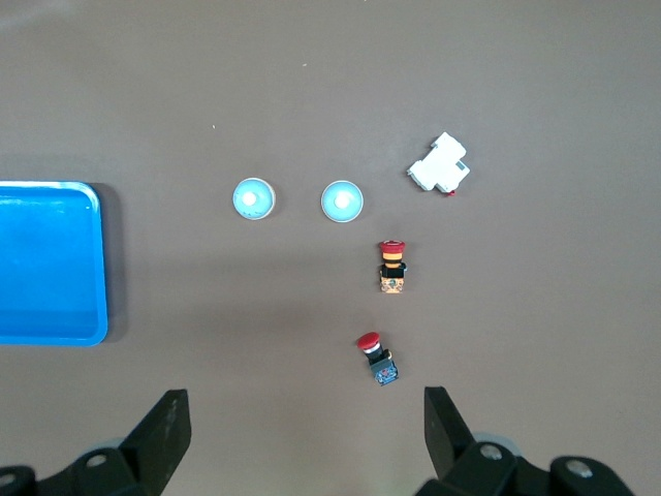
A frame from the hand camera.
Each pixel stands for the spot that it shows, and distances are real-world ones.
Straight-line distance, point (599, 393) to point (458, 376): 229 mm.
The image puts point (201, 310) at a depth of 656 mm.
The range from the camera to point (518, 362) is 641 mm.
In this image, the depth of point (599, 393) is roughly 641 mm.
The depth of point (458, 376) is 649 mm.
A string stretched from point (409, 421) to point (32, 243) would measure 690 mm.
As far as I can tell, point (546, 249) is 615 mm from the camera.
